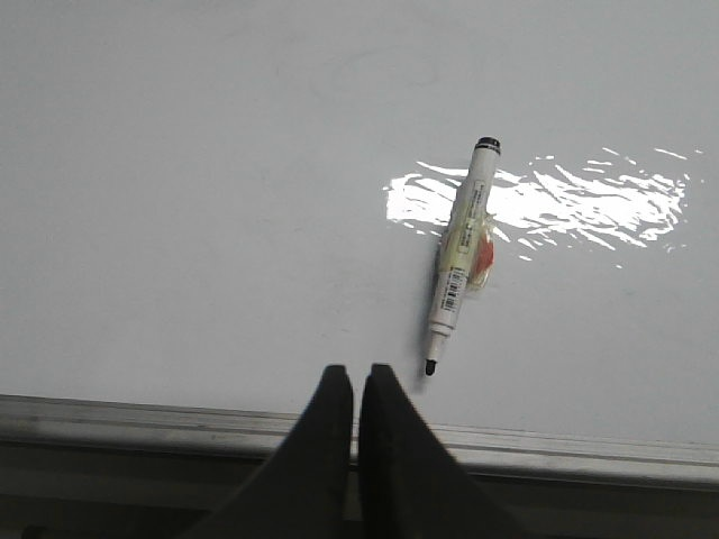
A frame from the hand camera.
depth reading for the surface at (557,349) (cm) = 30.2
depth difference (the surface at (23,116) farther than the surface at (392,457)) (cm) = 25.7
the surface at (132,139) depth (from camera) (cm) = 33.5
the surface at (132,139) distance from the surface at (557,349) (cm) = 27.4
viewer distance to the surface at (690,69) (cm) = 37.9
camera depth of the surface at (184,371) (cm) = 28.7
